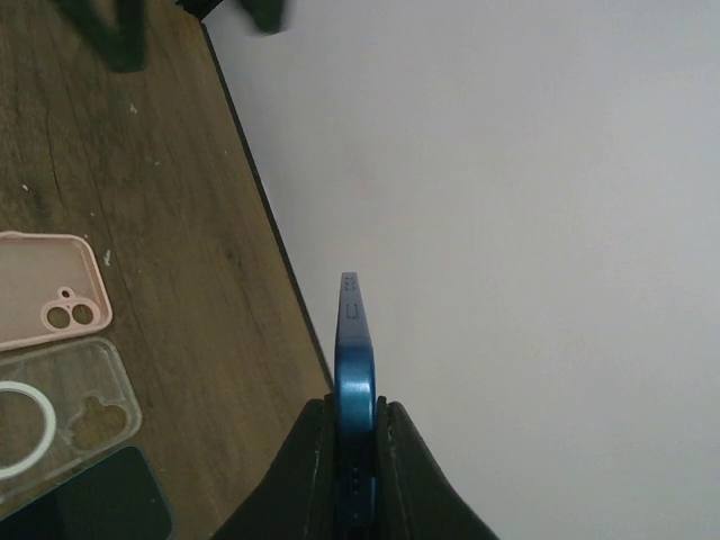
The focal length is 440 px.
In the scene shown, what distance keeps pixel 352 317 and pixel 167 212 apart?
0.383m

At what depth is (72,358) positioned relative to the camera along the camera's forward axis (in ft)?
0.985

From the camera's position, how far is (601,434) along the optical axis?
439 millimetres

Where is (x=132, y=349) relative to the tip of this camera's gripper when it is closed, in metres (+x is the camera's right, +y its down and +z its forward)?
(-0.180, 0.028, 0.249)

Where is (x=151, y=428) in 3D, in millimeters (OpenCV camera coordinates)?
(-157, 120, 331)

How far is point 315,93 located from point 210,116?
0.461 feet

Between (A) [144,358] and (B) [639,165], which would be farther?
(B) [639,165]

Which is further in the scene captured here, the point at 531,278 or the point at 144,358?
the point at 531,278

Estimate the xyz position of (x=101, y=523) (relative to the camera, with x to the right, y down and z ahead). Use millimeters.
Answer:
(-159, 157, 269)

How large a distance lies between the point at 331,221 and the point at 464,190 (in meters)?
0.178

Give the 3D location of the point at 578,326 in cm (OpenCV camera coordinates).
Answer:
(22.6, 5.8, 44.7)

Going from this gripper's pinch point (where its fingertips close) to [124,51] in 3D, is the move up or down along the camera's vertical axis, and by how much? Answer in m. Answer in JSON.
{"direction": "up", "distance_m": 0.136}

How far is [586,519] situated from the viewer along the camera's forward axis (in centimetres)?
44.8

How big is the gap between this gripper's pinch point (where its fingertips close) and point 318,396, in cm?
44.1

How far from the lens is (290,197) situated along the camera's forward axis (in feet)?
2.006

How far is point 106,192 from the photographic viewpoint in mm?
382

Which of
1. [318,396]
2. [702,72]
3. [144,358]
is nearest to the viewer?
[144,358]

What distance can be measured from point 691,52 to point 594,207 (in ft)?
0.517

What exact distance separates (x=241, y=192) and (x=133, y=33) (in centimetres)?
35.1

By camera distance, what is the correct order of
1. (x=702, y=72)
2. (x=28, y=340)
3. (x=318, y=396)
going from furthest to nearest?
(x=318, y=396) > (x=702, y=72) > (x=28, y=340)

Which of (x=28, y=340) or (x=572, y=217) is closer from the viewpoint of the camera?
(x=28, y=340)

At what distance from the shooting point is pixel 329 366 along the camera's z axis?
1.907ft

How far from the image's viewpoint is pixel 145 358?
350mm

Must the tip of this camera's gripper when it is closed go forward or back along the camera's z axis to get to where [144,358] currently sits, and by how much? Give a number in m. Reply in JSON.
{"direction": "forward", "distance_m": 0.254}

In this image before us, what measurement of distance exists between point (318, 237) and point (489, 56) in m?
0.297

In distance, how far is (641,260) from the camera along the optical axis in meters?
0.420

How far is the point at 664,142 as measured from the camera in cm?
40.9
